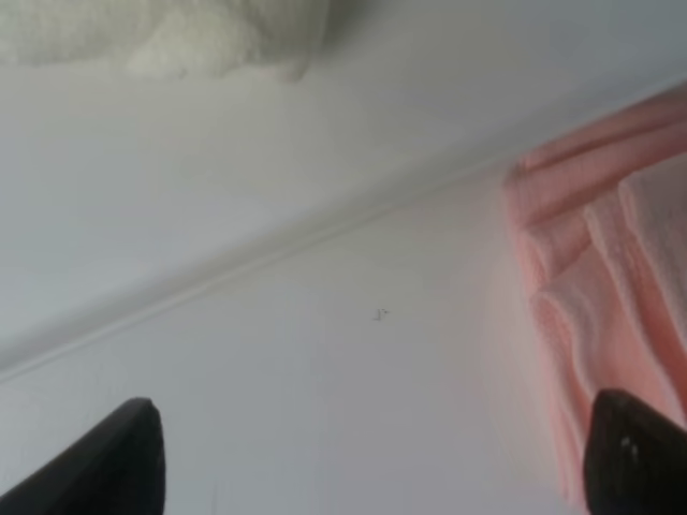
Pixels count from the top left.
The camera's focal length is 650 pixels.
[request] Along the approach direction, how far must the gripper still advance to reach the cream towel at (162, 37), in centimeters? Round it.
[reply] Along where the gripper points, the separation between its tips and the cream towel at (162, 37) is 3 cm.
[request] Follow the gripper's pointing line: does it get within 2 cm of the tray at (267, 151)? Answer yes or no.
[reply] no
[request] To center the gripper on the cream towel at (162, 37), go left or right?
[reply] The lateral correction needed for the cream towel at (162, 37) is to the left.
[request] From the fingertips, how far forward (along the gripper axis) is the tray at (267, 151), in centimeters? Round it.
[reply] Moving straight along its axis, the tool tip reaches the level of the tray at (267, 151) after 7 cm.
